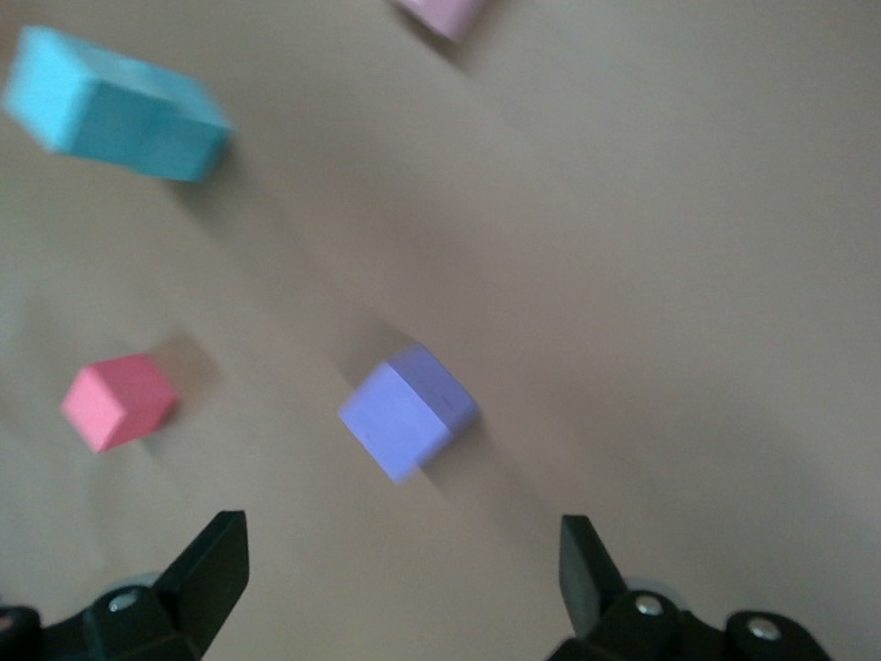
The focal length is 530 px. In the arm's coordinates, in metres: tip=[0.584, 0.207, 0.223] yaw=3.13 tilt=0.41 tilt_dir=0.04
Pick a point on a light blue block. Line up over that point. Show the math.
Light blue block: pixel (80, 97)
Spot straight below the gripper: (556, 375)
Error right in the picture ≈ -0.288 m
Error up in the picture ≈ 0.189 m
Picture right, in the arm's axes = (cos(yaw), sin(yaw)) = (cos(3.13), sin(3.13)) = (-1.000, 0.012)
Picture up, in the arm's axes = (-sin(yaw), cos(yaw)) = (-0.012, -1.000)
Move = error right × picture right + error up × picture up = -0.288 × (-1.000, 0.012) + 0.189 × (-0.012, -1.000) = (0.286, -0.192) m
Goal = tip + move = (0.584, 0.207) + (0.286, -0.192) = (0.870, 0.015) m
Distance to move = √(0.286² + (-0.192)²) = 0.344 m
Lined up before moving (within 0.02 m)? 0.344 ≥ 0.02, so no
